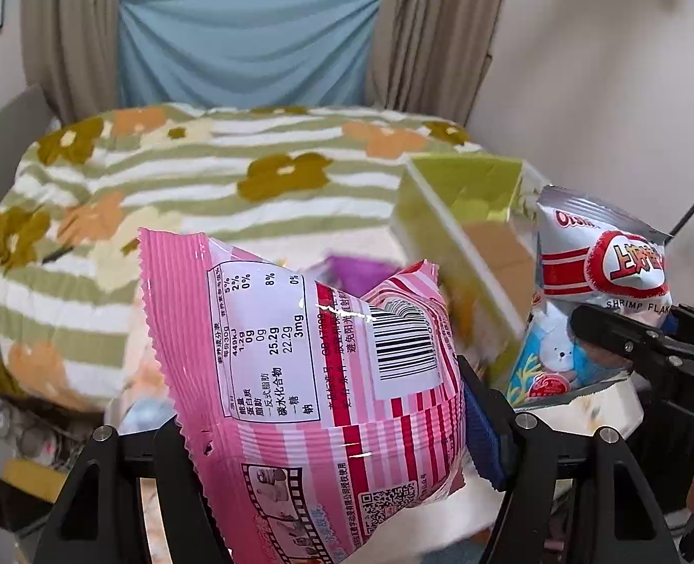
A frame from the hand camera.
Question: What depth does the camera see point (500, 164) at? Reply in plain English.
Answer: About 0.433m.

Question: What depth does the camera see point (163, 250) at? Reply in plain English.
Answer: About 0.075m.

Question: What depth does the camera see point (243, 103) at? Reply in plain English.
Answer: About 1.282m.

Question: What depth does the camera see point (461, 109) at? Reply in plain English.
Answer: About 1.322m.

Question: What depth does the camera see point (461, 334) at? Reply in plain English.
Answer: About 0.322m.

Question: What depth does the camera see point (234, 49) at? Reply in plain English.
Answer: About 1.051m.

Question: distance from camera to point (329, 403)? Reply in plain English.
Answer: That's 0.068m.

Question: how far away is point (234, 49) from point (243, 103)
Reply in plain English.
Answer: Around 0.298m, point to point.

